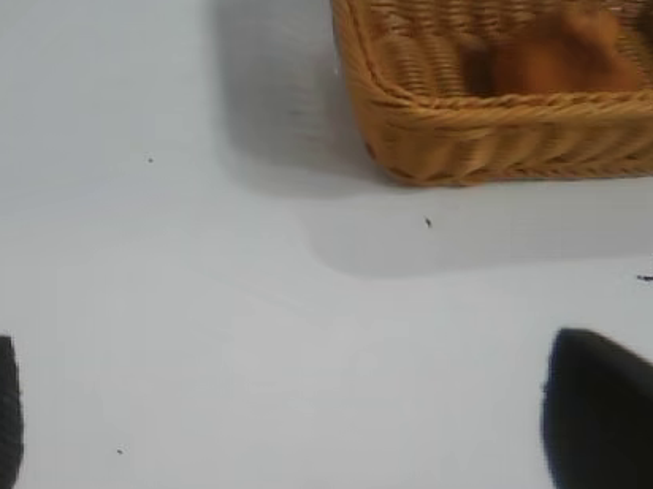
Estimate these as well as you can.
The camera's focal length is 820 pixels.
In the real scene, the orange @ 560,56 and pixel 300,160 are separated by 0.16 metres, point to point.
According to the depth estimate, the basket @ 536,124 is 0.41 metres from the camera.
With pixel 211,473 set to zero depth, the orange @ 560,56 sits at 0.11 metres.
